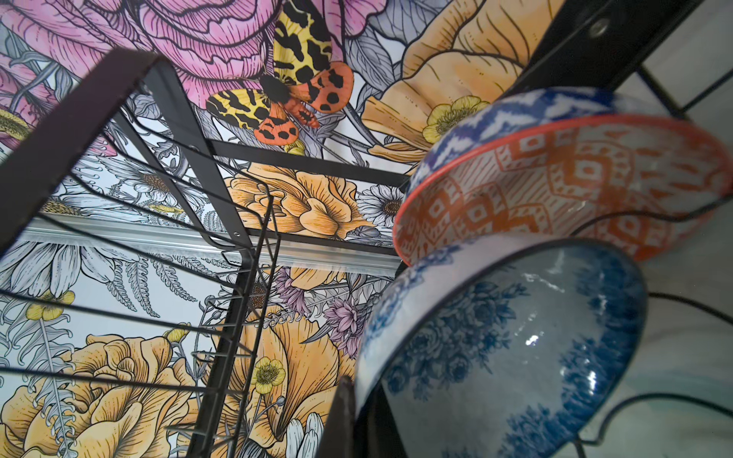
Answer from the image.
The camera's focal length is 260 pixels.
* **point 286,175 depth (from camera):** 0.350 metres
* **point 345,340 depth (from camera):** 0.527 metres
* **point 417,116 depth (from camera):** 0.249 metres
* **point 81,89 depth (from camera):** 0.094 metres
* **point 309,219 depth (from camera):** 0.460 metres
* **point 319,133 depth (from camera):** 0.278 metres
